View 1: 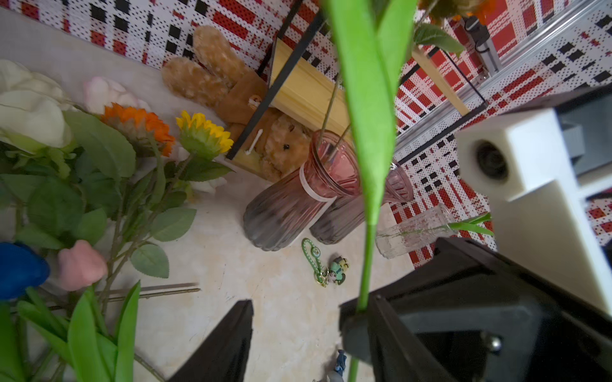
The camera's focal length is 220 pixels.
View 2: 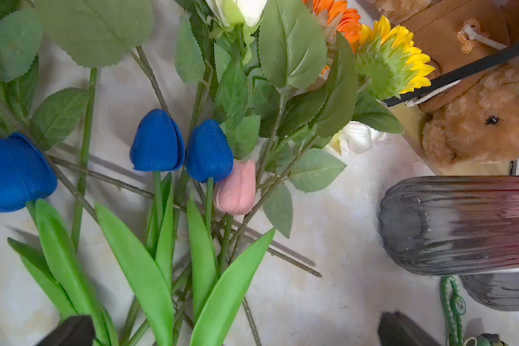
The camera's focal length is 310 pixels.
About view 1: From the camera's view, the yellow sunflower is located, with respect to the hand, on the left.
